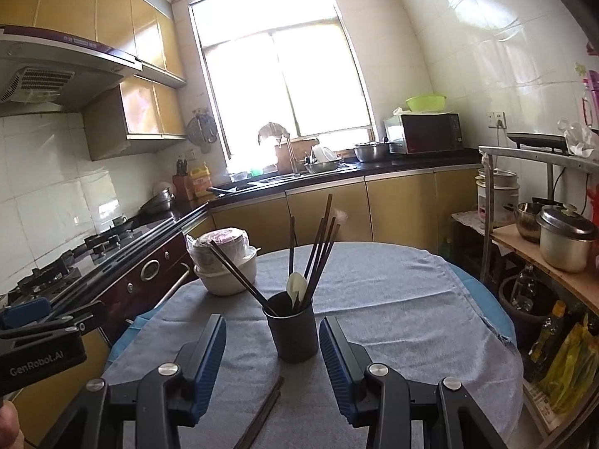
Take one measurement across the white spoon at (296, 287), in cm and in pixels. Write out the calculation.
Real size ≈ 5.1 cm
Edge pixels: (296, 272), (296, 303)
Apparent size = 303 - 272 = 31 px
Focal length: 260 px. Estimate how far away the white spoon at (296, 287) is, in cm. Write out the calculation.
Depth = focal length · real size / apparent size = 260 · 5.1 / 31 = 42.8 cm
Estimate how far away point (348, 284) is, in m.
0.593
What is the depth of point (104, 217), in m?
1.240
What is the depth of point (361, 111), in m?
1.607
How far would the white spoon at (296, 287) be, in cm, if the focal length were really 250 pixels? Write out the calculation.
Depth = focal length · real size / apparent size = 250 · 5.1 / 31 = 41.1 cm
